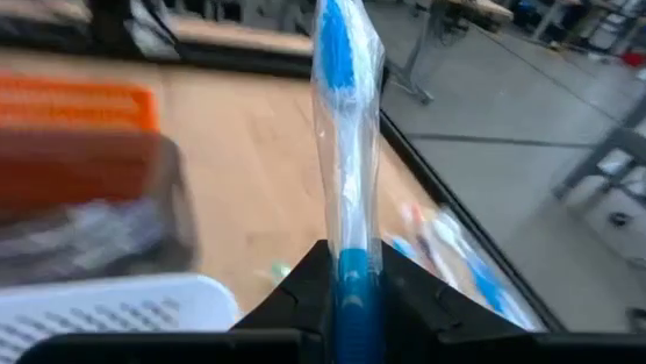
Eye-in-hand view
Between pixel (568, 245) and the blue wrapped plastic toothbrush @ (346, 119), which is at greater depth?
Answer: pixel (568, 245)
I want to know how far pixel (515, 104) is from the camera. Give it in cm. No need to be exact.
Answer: 359cm
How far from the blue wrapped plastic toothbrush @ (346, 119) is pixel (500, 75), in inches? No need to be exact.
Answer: 184in
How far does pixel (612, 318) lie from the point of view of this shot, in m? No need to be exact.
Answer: 1.72m
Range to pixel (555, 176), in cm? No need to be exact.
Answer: 269cm
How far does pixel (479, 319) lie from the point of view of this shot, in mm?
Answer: 62mm
